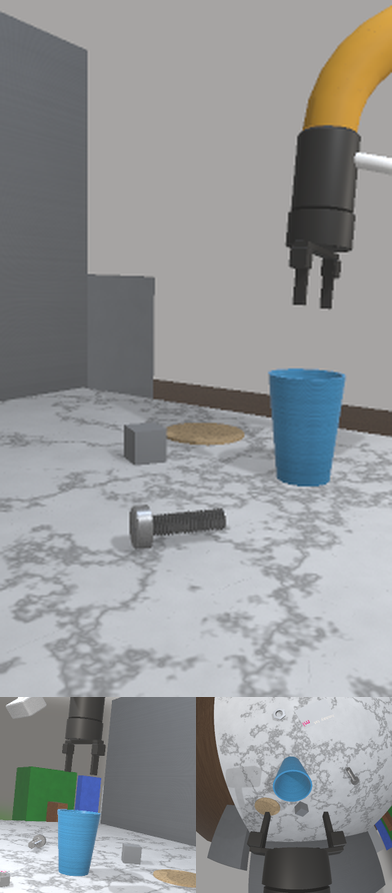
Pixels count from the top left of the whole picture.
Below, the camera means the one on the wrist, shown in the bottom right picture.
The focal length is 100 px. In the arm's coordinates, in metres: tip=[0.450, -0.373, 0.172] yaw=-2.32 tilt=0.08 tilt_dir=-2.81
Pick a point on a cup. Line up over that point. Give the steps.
Cup: pixel (292, 781)
Where the gripper would land: (292, 764)
Offset right in the image ≈ -0.003 m
Offset up in the image ≈ -0.032 m
Image right, in the arm's axes = (cos(yaw), sin(yaw)) = (cos(-2.32), sin(-2.32)) = (-0.681, -0.732)
Image up, in the arm's axes = (-sin(yaw), cos(yaw)) = (0.732, -0.681)
Move = offset right × image right + offset up × image up = -0.003 × (-0.681, -0.732) + (-0.032) × (0.732, -0.681) = (-0.021, 0.024) m
Goal = tip + move = (0.450, -0.373) + (-0.021, 0.024) = (0.429, -0.349) m
Distance to move = √((-0.021)² + 0.024²) = 0.032 m
Already lined up (within 0.02 m)? 0.032 ≥ 0.02, so no
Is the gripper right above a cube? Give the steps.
Cube: pixel (301, 808)
Where the gripper would land: (292, 764)
Offset right in the image ≈ 0.024 m
Offset up in the image ≈ -0.151 m
Image right, in the arm's axes = (cos(yaw), sin(yaw)) = (cos(-2.32), sin(-2.32)) = (-0.681, -0.732)
Image up, in the arm's axes = (-sin(yaw), cos(yaw)) = (0.732, -0.681)
Move = offset right × image right + offset up × image up = 0.024 × (-0.681, -0.732) + (-0.151) × (0.732, -0.681) = (-0.127, 0.085) m
Goal = tip + move = (0.450, -0.373) + (-0.127, 0.085) = (0.323, -0.288) m
Distance to move = √((-0.127)² + 0.085²) = 0.153 m
Lined up (within 0.02 m)? 0.153 ≥ 0.02, so no
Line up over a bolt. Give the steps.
Bolt: pixel (354, 779)
Where the gripper would land: (292, 764)
Offset right in the image ≈ 0.203 m
Offset up in the image ≈ -0.042 m
Image right, in the arm's axes = (cos(yaw), sin(yaw)) = (cos(-2.32), sin(-2.32)) = (-0.681, -0.732)
Image up, in the arm's axes = (-sin(yaw), cos(yaw)) = (0.732, -0.681)
Move = offset right × image right + offset up × image up = 0.203 × (-0.681, -0.732) + (-0.042) × (0.732, -0.681) = (-0.169, -0.120) m
Goal = tip + move = (0.450, -0.373) + (-0.169, -0.120) = (0.281, -0.493) m
Distance to move = √((-0.169)² + (-0.120)²) = 0.207 m
Already lined up (within 0.02 m)? 0.207 ≥ 0.02, so no
